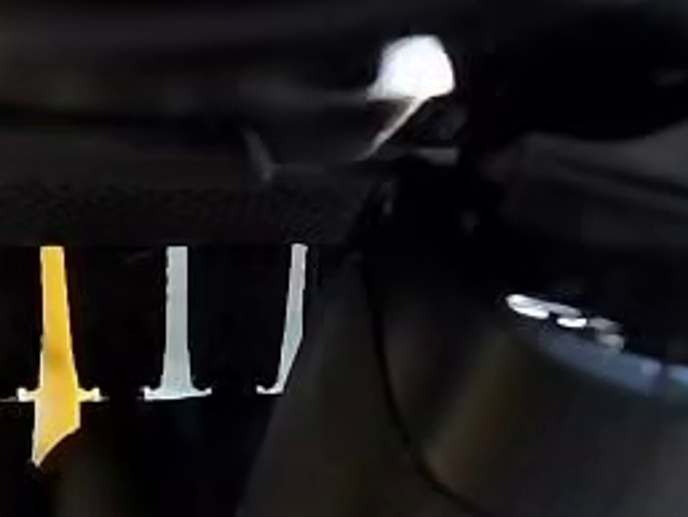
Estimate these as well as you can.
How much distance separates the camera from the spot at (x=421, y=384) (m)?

0.064 m

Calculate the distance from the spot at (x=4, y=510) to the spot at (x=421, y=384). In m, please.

0.083 m

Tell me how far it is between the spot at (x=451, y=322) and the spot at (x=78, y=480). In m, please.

0.072 m

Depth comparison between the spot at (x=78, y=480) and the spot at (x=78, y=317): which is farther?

the spot at (x=78, y=317)

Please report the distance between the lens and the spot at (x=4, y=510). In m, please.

0.114 m

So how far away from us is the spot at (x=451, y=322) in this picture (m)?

0.063 m

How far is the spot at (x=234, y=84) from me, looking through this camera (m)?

0.056 m

